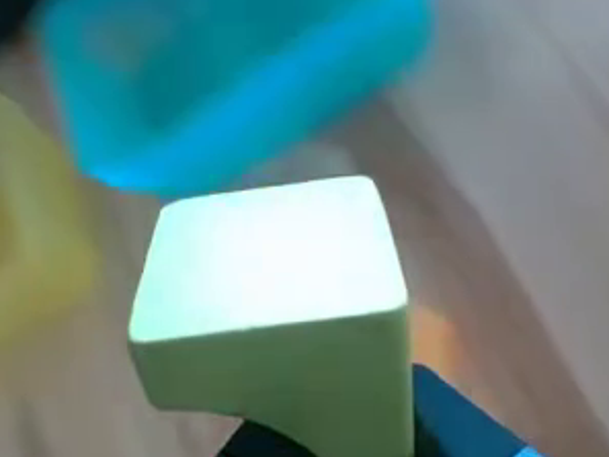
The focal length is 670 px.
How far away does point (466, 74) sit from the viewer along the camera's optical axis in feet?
1.100

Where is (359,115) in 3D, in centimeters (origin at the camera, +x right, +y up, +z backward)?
(2.9, 5.8, -35.3)

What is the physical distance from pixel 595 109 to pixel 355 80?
11.1 cm

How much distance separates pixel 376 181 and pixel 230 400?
269mm

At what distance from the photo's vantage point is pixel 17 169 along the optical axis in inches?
14.13

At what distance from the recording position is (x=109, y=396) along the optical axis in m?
0.368

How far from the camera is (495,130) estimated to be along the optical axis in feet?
1.053

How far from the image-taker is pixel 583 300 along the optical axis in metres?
0.283

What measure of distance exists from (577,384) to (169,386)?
24.0 centimetres

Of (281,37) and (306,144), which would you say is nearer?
(306,144)

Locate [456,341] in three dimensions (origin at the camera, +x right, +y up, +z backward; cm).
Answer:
(6.8, -5.1, -29.9)

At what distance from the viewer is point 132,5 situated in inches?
15.40

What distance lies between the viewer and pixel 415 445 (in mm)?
79

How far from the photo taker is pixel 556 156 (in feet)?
1.002

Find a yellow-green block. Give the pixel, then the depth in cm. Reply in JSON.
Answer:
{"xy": [275, 312], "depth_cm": 7.5}

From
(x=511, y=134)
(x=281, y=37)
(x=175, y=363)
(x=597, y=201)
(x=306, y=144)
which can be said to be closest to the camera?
(x=175, y=363)

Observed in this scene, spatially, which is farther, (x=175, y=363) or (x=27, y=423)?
(x=27, y=423)

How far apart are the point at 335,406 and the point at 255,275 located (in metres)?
0.019
